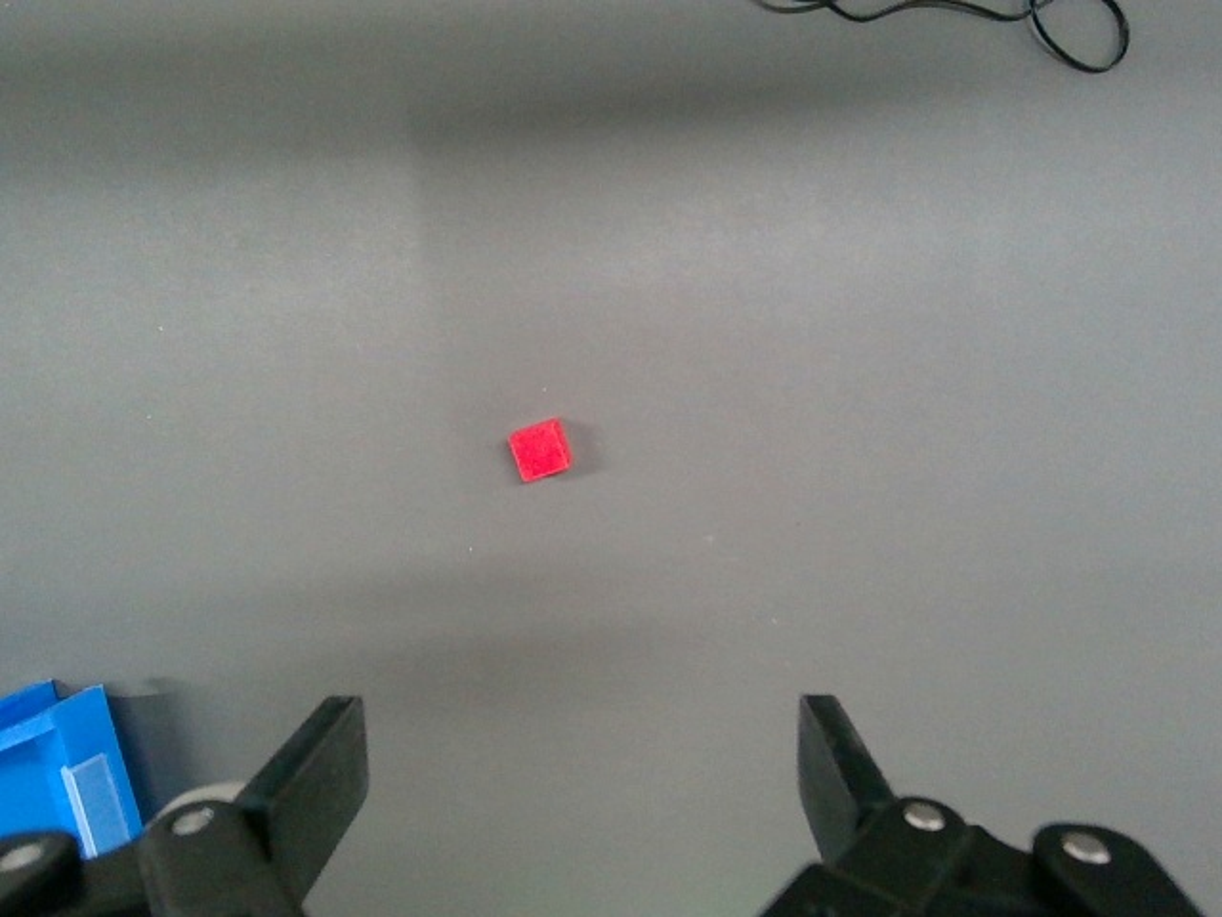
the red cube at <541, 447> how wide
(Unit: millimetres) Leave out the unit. 41
